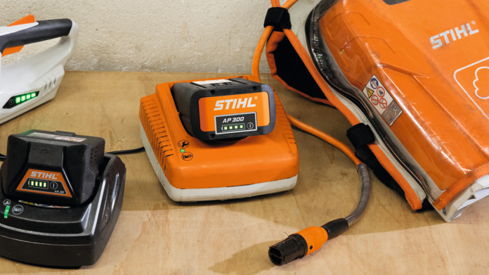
[request] What's the depth to the black battery charger at 55,199?
[reply] The distance between the lens and the black battery charger at 55,199 is 634 millimetres.
[request] So how far away from us is the cable connector plug at 305,242 in this picture?
[reply] The distance from the camera to the cable connector plug at 305,242 comes out to 658 millimetres.
[request] Depth of the warning label sticker at 381,100 from the viewer?
[reply] The range from the camera to the warning label sticker at 381,100 is 737 millimetres.
[request] How distant is the orange battery charger at 218,139 from the black battery charger at 55,199?
[reply] The vector from the black battery charger at 55,199 to the orange battery charger at 218,139 has a length of 195 millimetres.
[request] Does the orange battery charger at 218,139 fall at a range of less than 400 millimetres from the camera?
[reply] no
[request] what is distance between the warning label sticker at 381,100 and the cable connector plug at 305,242
[reply] The straight-line distance between the warning label sticker at 381,100 and the cable connector plug at 305,242 is 203 millimetres.
[request] Is the spot at 438,10 less than 300 millimetres away from where the picture was taken?
[reply] no
[request] Work out how far the spot at 466,190 is from the camera's viewpoint.
[reply] The range from the camera to the spot at 466,190 is 679 millimetres.
